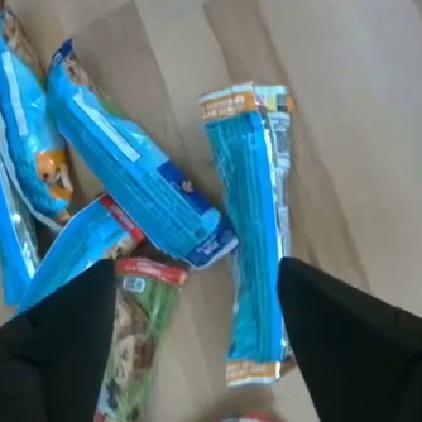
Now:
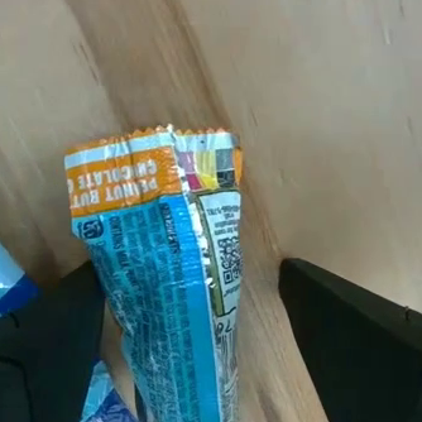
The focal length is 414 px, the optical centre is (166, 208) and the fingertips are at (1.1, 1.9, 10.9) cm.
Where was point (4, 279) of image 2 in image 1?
[161, 157]
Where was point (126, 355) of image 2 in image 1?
[223, 197]
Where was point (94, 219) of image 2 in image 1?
[212, 121]
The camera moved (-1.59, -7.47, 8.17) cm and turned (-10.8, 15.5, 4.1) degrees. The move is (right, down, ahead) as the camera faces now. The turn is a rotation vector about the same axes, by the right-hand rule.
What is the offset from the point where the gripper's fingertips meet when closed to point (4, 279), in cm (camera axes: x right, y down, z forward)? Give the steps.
Same point in image 1: (161, 157)
Lens distortion: small
Corrected for the turn = (161, 157) rotated by (10.8, -15.5, -4.1) degrees = (36, 75)
Parallax in y = 75 - 279 = -204 px
Pixels from centre = 75 - 208 = -133 px
Depth = (focal length · move down - pixels from centre · move ahead) / parallax = (414 · (-7.47) - (-133) · 8.17) / (-204) = (-3092.58 - (-1086.61)) / (-204) = -2005.97 / (-204) = 9.8 cm
Right of the camera = (x - centre x) · depth / focal length = (4 - 166) · 9.8 / 414 = -3.8 cm
Down from the camera = (y - centre y) · depth / focal length = (279 - 208) · 9.8 / 414 = 1.7 cm
Offset = (right, down, depth) - fingertips = (-3.8, 1.7, 9.8) - (1.1, 1.9, 10.9) = (-4.9, -0.2, -1.1) cm
Between the fingers? maybe
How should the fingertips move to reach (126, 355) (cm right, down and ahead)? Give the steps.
Same point in image 1: (223, 197)
Lens distortion: small
Corrected for the turn = (223, 197) rotated by (10.8, -15.5, -4.1) degrees = (106, 117)
Parallax in y = 117 - 355 = -238 px
Pixels from centre = 117 - 208 = -91 px
Depth = (focal length · move down - pixels from centre · move ahead) / parallax = (414 · (-7.47) - (-91) · 8.17) / (-238) = (-3092.58 - (-743.47)) / (-238) = -2349.11 / (-238) = 9.9 cm
Right of the camera = (x - centre x) · depth / focal length = (126 - 166) · 9.9 / 414 = -1.0 cm
Down from the camera = (y - centre y) · depth / focal length = (355 - 208) · 9.9 / 414 = 3.5 cm
Offset = (right, down, depth) - fingertips = (-1.0, 3.5, 9.9) - (1.1, 1.9, 10.9) = (-2.1, 1.6, -1.0) cm
Between the fingers? maybe
